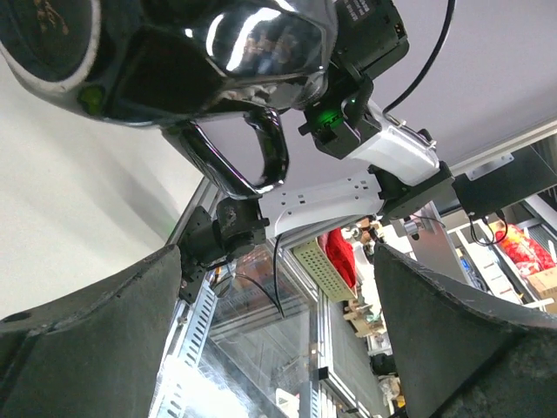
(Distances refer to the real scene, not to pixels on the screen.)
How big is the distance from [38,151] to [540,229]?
459.3cm

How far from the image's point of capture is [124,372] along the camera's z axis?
3.72 inches

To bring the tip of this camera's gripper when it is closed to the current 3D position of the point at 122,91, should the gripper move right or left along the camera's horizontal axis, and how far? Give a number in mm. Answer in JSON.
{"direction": "left", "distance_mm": 42}

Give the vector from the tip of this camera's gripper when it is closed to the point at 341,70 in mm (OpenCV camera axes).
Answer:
(57, -144, 154)

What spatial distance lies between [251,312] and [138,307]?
59.7cm

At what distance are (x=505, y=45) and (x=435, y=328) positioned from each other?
78.9 centimetres

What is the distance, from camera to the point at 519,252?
360.8cm

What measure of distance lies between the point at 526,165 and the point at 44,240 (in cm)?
98.5

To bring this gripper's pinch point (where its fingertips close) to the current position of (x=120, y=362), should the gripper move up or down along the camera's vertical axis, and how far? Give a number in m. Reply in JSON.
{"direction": "down", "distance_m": 0.023}

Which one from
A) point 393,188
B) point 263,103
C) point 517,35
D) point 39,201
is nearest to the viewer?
point 263,103

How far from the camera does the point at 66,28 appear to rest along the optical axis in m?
0.086

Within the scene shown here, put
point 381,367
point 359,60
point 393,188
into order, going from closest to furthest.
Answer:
point 359,60, point 393,188, point 381,367

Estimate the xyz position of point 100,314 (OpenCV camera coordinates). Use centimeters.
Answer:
(-4.4, 2.6, 8.2)

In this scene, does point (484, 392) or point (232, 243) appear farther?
point (232, 243)

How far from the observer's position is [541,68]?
2.249 ft

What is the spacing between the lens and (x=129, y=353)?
0.318 feet

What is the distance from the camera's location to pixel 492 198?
2.810ft

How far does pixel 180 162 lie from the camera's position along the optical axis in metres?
0.680

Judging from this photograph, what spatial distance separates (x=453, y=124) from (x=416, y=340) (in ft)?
2.555

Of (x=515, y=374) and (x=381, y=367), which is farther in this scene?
(x=381, y=367)

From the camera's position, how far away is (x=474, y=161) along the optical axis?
77.5 centimetres

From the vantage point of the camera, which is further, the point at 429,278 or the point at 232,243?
the point at 232,243

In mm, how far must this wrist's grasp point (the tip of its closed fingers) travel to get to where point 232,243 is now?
382

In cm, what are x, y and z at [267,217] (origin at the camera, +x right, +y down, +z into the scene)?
(-2.1, 1.2, 51.7)

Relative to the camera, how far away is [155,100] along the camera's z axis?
100 millimetres

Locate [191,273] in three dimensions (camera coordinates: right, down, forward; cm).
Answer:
(-14.3, 10.1, 54.1)

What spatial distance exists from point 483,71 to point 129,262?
758mm
